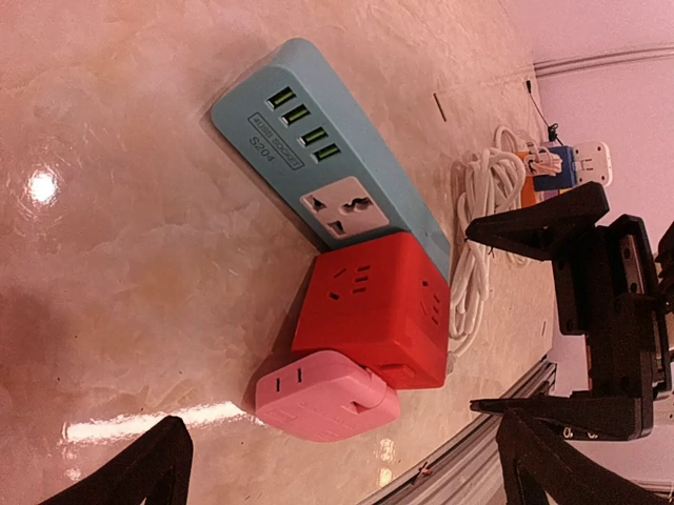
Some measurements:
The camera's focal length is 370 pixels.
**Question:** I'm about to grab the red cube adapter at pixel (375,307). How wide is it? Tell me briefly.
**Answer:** Approximately 7.6 cm.

